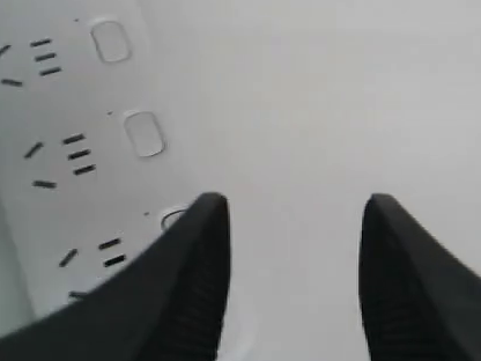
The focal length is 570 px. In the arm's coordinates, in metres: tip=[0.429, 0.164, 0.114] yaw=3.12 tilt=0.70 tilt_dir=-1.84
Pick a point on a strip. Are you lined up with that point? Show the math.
Strip: pixel (24, 60)
Spot straight below the gripper: (223, 276)
Offset right in the image ≈ -0.085 m
Offset up in the image ≈ 0.080 m
Image right, in the arm's axes = (cos(yaw), sin(yaw)) = (cos(3.12), sin(3.12)) = (-1.000, 0.022)
Image up, in the arm's axes = (-sin(yaw), cos(yaw)) = (-0.022, -1.000)
Move = offset right * image right + offset up * image up = -0.085 * (-1.000, 0.022) + 0.080 * (-0.022, -1.000) = (0.083, -0.082) m
New position = tip + move = (0.429, 0.164) + (0.083, -0.082) = (0.512, 0.082) m
Length of the move = sqrt(0.083^2 + (-0.082)^2) = 0.117 m
Lined up (within 0.02 m)? 0.117 >= 0.02, so no
